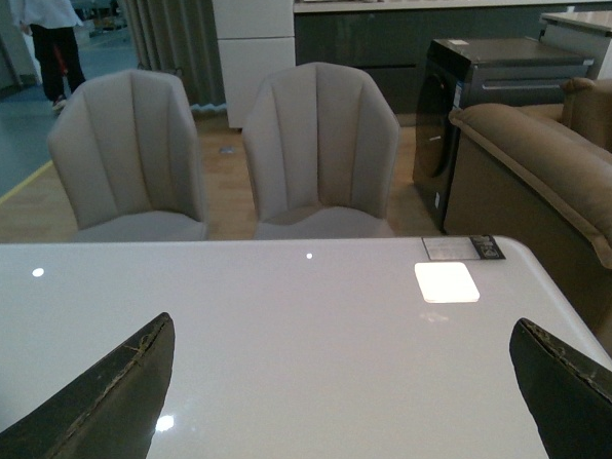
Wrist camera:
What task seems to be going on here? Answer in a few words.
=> No clear task; gripper over an empty table
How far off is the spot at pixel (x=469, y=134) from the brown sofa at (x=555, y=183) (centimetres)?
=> 55.1
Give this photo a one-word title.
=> Tabletop
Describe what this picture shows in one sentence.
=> A glossy white table with two light grey scalloped-back chairs behind it, a brown sofa and a black front-loading appliance to the right, and dark gripper fingers at the lower corners.
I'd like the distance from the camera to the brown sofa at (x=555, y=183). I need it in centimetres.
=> 112.0
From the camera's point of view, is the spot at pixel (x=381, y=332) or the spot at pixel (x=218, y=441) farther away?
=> spot at pixel (x=381, y=332)
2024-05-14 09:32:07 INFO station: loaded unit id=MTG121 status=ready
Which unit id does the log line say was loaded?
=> The log line says unit MTG121 was loaded.
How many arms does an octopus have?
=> Eight arms
